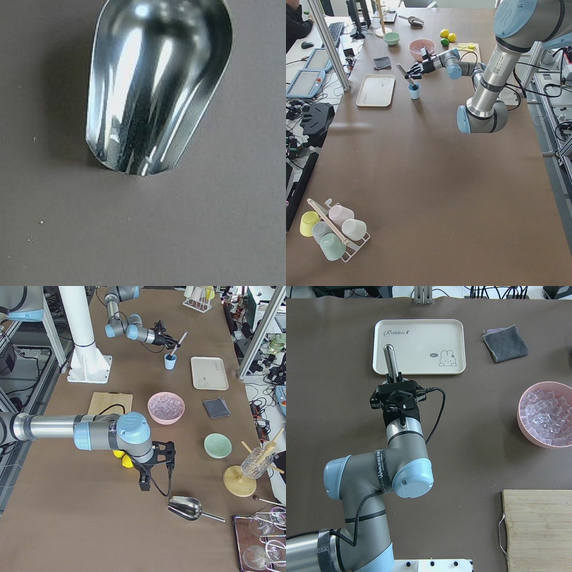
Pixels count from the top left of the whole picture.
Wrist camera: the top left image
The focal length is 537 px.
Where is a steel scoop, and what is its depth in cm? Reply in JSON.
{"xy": [157, 84], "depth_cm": 39.5}
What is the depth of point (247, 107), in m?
0.412
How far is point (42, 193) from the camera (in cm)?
40.6
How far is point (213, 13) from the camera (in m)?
0.378
